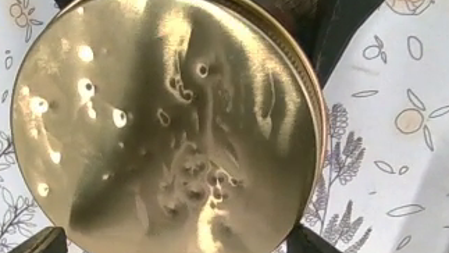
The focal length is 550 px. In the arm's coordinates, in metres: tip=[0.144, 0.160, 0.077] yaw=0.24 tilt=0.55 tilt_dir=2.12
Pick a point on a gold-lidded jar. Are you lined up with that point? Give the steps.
Gold-lidded jar: at (168, 106)
Where the gripper would land: (174, 239)
Gap right in the picture ≈ -0.001 m
Gap up in the picture ≈ 0.037 m
Picture right, in the arm's axes = (cos(yaw), sin(yaw)) = (cos(0.24), sin(0.24)) = (0.971, 0.238)
Picture up, in the arm's axes = (-sin(yaw), cos(yaw)) = (-0.238, 0.971)
Move = gap right × picture right + gap up × picture up = -0.001 × (0.971, 0.238) + 0.037 × (-0.238, 0.971) = (-0.010, 0.036) m
Target = tip + move = (0.144, 0.160) + (-0.010, 0.036) = (0.134, 0.196) m
Distance to move = √((-0.010)² + 0.036²) = 0.037 m
Lined up (within 0.02 m)? 0.037 ≥ 0.02, so no
